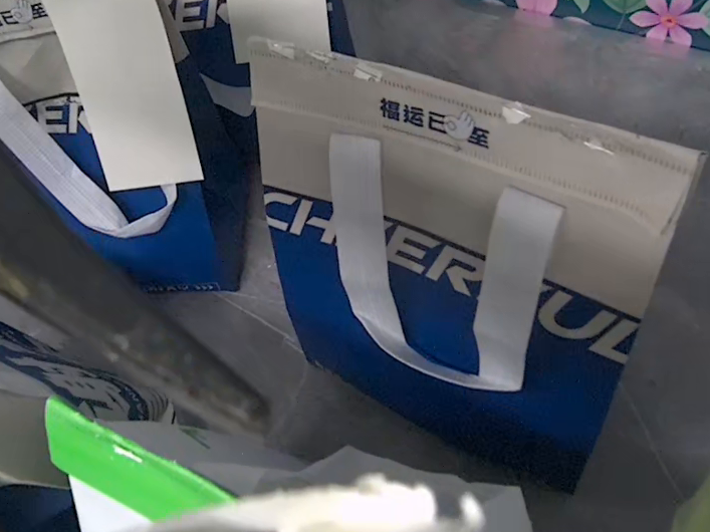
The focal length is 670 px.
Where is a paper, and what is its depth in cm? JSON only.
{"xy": [99, 3], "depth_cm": 40.5}
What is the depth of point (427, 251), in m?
0.333
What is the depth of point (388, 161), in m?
0.316
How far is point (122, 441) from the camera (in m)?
0.231
